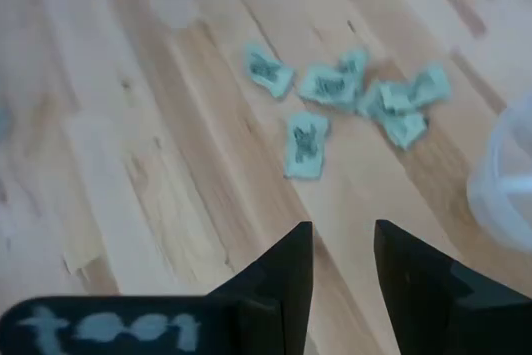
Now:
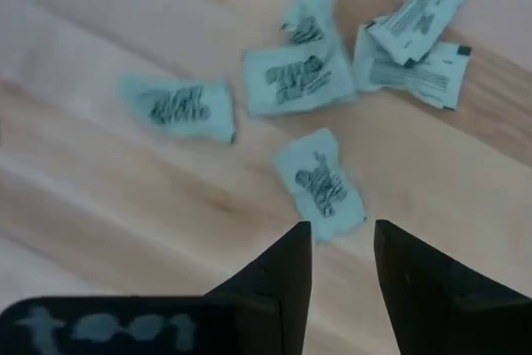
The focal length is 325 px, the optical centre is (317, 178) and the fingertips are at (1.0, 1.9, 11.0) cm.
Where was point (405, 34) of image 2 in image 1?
[398, 96]
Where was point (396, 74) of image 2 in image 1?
[382, 114]
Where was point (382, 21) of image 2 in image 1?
[389, 84]
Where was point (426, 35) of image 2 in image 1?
[410, 102]
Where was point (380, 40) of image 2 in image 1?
[382, 93]
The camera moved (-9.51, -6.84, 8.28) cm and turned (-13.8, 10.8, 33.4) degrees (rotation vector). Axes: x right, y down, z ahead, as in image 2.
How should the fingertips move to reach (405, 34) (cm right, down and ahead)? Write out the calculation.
In image 1: (398, 96)
Lens distortion: small
Without the rotation = (398, 96) rotated by (13.8, -10.8, -33.4) degrees = (256, -6)
Parallax in x = 256 - 405 = -149 px
Pixels from centre = 256 - 317 = -61 px
Depth = (focal length × move right - pixels from centre × move ahead) / parallax = (325 × (-9.51) - (-61) × 8.28) / (-149) = (-3090.75 - (-505.08)) / (-149) = -2585.67 / (-149) = 17.4 cm
Right of the camera = (x - centre x) × depth / focal length = (405 - 317) × 17.4 / 325 = 4.7 cm
Down from the camera = (y - centre y) × depth / focal length = (34 - 178) × 17.4 / 325 = -7.7 cm
From the fingertips = (right, down, depth) - fingertips = (4.7, -7.7, 17.4) - (1.0, 1.9, 11.0) = (3.7, -9.6, 6.4) cm
Between the fingers? no
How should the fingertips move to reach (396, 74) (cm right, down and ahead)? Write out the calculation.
In image 1: (382, 114)
Lens distortion: small
Without the rotation = (382, 114) rotated by (13.8, -10.8, -33.4) degrees = (253, 22)
Parallax in x = 253 - 396 = -143 px
Pixels from centre = 253 - 317 = -64 px
Depth = (focal length × move right - pixels from centre × move ahead) / parallax = (325 × (-9.51) - (-64) × 8.28) / (-143) = (-3090.75 - (-529.92)) / (-143) = -2560.83 / (-143) = 17.9 cm
Right of the camera = (x - centre x) × depth / focal length = (396 - 317) × 17.9 / 325 = 4.4 cm
Down from the camera = (y - centre y) × depth / focal length = (74 - 178) × 17.9 / 325 = -5.7 cm
From the fingertips = (right, down, depth) - fingertips = (4.4, -5.7, 17.9) - (1.0, 1.9, 11.0) = (3.4, -7.6, 6.9) cm
Between the fingers? no
